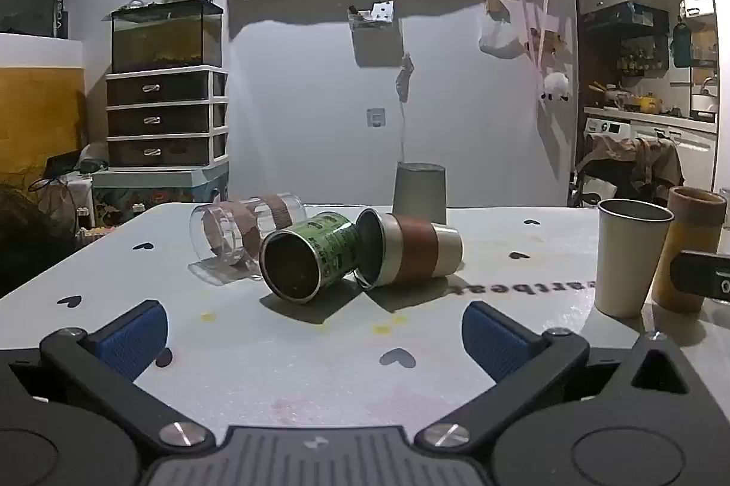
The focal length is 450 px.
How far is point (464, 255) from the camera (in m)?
0.551
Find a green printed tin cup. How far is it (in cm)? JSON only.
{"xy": [293, 270], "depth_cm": 45.7}
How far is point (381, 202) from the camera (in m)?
1.411
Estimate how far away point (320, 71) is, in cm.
134.6
